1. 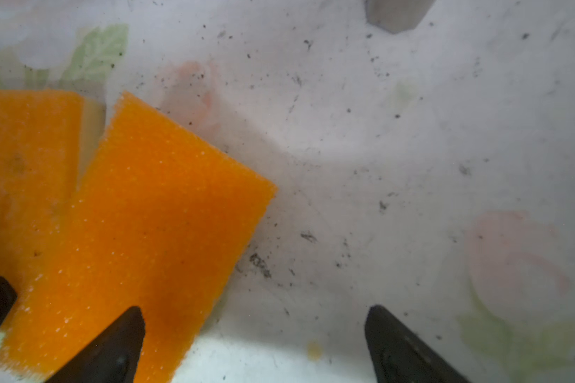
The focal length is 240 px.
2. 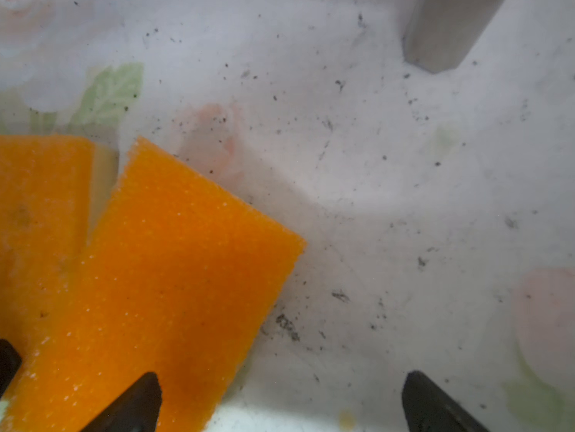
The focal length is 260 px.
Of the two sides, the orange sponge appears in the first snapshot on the left.
